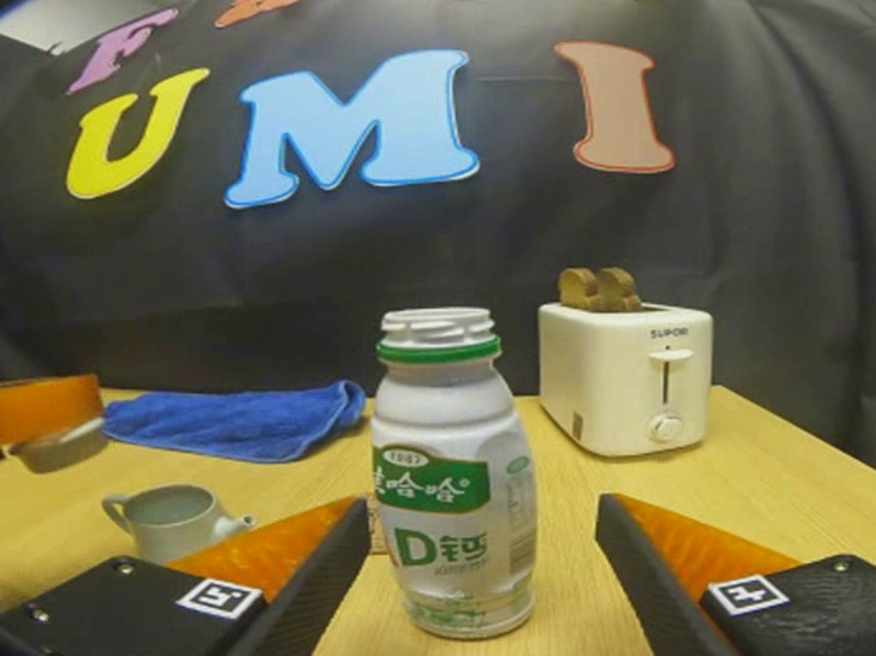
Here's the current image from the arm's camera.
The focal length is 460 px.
Operator: If the white toaster were in the middle of the frame, which direction, left or right, would the camera turn to put the white bottle @ (449,441) there instead?
Robot: left
Operator: Towing the white bottle @ (449,441) and the white toaster away from the lens together, is the white bottle @ (449,441) the trailing one?
Robot: yes
Operator: If the photo were cut along a vertical line running between the white toaster and the lid, which piece would hold the lid, the right or left one?
Robot: left
Operator: Counting pixel rows from the top of the image, which of the white bottle @ (449,441) or the lid has the lower row index?
Robot: the lid
Operator: If rows were numbered upward starting from the bottom edge, which of the lid or the white bottle @ (449,441) would be in a lower-numbered row?
Robot: the white bottle
Operator: To make 'the white toaster is ___ the camera than the white bottle @ (449,441)' false, which would you put in the blank, closer to or farther from?
Robot: closer to
